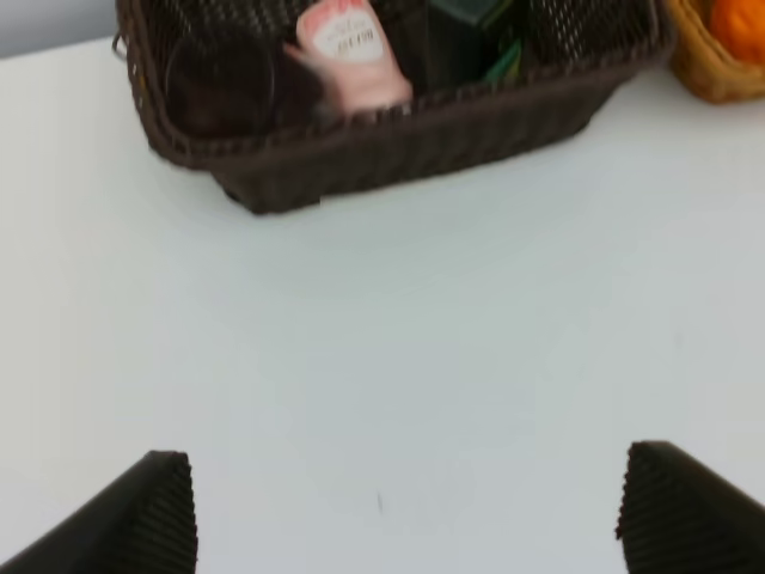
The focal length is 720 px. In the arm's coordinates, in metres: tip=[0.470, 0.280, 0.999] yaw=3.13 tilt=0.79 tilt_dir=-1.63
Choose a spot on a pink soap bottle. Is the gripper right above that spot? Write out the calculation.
Pink soap bottle: at (341, 35)
Spot straight below the gripper: (369, 549)
Error right in the image ≈ -0.020 m
Error up in the image ≈ 0.319 m
Image right, in the arm's axes = (cos(yaw), sin(yaw)) = (cos(3.13), sin(3.13)) = (-1.000, 0.012)
Image up, in the arm's axes = (-sin(yaw), cos(yaw)) = (-0.012, -1.000)
Move = error right · image right + error up · image up = -0.020 · (-1.000, 0.012) + 0.319 · (-0.012, -1.000) = (0.016, -0.319) m
New position = tip + move = (0.470, 0.280) + (0.016, -0.319) = (0.486, -0.039) m
Distance to move = √(0.016² + (-0.319)²) = 0.319 m
Lined up (within 0.02 m)? 0.319 ≥ 0.02, so no
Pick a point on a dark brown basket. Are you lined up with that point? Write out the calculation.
Dark brown basket: at (588, 44)
Spot straight below the gripper: (369, 549)
Error right in the image ≈ 0.139 m
Error up in the image ≈ 0.304 m
Image right, in the arm's axes = (cos(yaw), sin(yaw)) = (cos(3.13), sin(3.13)) = (-1.000, 0.012)
Image up, in the arm's axes = (-sin(yaw), cos(yaw)) = (-0.012, -1.000)
Move = error right · image right + error up · image up = 0.139 · (-1.000, 0.012) + 0.304 · (-0.012, -1.000) = (-0.143, -0.302) m
New position = tip + move = (0.470, 0.280) + (-0.143, -0.302) = (0.327, -0.022) m
Distance to move = √((-0.143)² + (-0.302)²) = 0.334 m
Lined up (within 0.02 m)? 0.334 ≥ 0.02, so no
